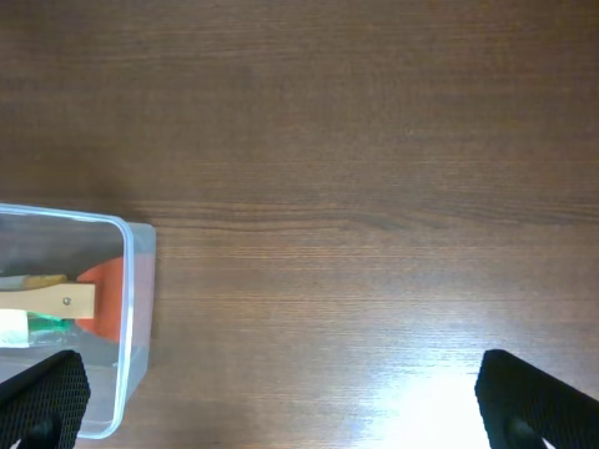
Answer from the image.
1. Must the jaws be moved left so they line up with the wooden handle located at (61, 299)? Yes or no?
Yes.
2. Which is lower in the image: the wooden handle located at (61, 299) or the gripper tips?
The gripper tips.
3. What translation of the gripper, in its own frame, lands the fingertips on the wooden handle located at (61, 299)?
207 millimetres left; 156 millimetres down; 247 millimetres forward.
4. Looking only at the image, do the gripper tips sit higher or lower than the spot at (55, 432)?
Higher.
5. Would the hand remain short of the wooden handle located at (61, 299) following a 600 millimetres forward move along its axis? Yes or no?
No.
